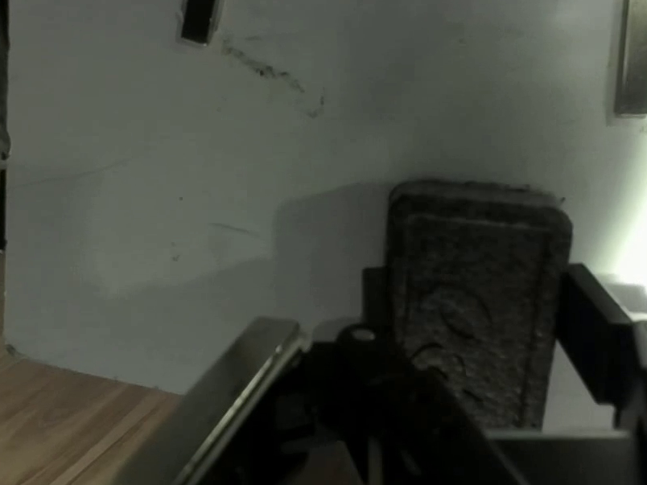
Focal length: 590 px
the point at 64,18 z-depth: 214 mm
the point at 563,34 depth estimate: 178 mm
camera depth of the point at 373,191: 201 mm
sensor-to-point at 595,228 distance: 188 mm
viewer distance to the point at 69,60: 217 mm
lens-to-point at 334,313 distance: 213 mm
the point at 167,147 z distance from camera: 215 mm
